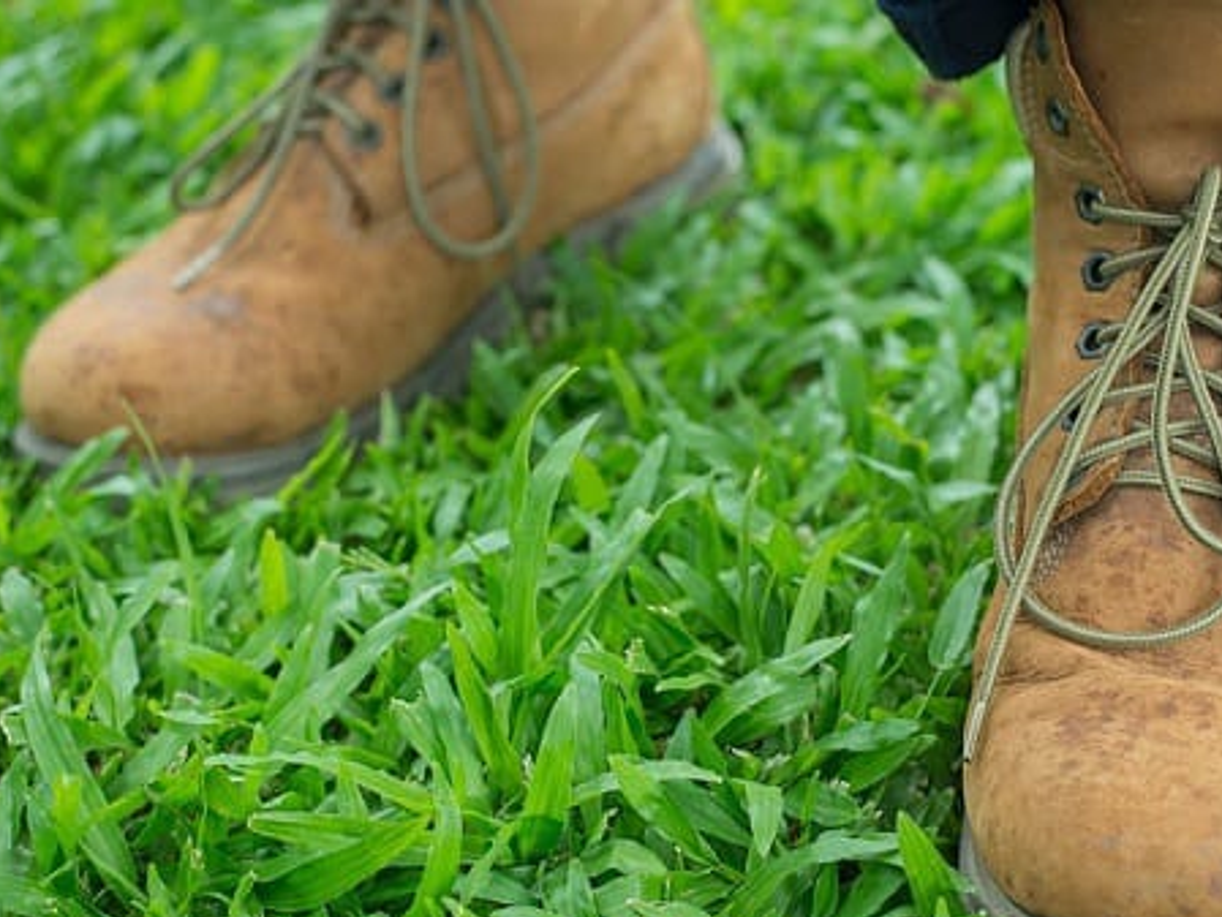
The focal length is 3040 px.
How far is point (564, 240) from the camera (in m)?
1.007
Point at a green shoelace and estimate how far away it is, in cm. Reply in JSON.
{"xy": [1198, 420], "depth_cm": 73.7}
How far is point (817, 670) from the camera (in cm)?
79.3
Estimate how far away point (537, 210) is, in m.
0.988
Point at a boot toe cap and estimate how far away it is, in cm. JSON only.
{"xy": [1174, 806], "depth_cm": 67.8}
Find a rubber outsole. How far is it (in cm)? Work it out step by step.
Position in the image: (453, 352)
Opposite edges: (44, 466), (741, 172)
Size in pixels = √((741 − 44)² + (466 − 172)²) = 756 px
Actual size ≈ 24.4 cm
Depth = focal length × actual size / size in pixels = 3040 × 24.4 / 756 = 98.1 cm
